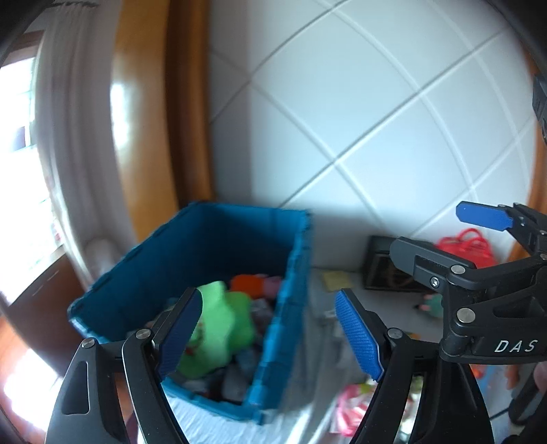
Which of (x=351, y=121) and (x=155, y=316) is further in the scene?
(x=351, y=121)

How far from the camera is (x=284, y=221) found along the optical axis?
0.640 metres

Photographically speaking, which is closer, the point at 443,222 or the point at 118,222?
the point at 443,222

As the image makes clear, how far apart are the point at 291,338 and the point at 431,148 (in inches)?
28.48

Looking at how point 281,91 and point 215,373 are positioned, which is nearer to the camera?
point 215,373

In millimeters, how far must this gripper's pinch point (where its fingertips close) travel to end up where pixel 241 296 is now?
287

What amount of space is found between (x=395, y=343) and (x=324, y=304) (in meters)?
0.643

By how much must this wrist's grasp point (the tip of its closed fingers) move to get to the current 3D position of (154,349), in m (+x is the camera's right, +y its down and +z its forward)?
(-0.043, 0.010, -0.068)

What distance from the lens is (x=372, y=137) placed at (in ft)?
1.871

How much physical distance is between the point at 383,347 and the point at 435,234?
863 millimetres

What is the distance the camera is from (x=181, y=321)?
8.3cm

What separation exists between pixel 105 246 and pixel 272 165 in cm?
113.3

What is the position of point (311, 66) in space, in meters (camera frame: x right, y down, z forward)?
(0.132, -0.517, 0.504)

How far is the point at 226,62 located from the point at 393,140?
2.023 feet

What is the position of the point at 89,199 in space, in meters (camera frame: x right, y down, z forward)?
(-1.180, -0.206, 1.004)

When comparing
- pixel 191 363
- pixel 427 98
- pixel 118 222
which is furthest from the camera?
pixel 118 222

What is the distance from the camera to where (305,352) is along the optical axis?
0.506m

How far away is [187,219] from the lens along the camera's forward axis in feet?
2.068

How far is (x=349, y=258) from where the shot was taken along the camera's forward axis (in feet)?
2.609

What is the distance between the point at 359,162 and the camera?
2.040ft

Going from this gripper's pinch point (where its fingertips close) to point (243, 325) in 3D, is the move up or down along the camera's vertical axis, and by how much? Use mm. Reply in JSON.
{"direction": "down", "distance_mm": 130}

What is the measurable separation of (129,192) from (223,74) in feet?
1.868

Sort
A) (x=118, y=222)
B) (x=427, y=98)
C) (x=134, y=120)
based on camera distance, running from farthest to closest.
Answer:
(x=118, y=222), (x=134, y=120), (x=427, y=98)

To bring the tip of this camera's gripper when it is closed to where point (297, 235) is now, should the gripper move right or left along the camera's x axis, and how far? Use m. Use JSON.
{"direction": "right", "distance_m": 0.089}

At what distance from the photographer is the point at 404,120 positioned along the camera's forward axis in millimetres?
509

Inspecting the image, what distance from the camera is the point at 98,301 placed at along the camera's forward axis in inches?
12.11

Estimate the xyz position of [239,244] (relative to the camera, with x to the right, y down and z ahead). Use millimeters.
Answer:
(-102, 46, 719)
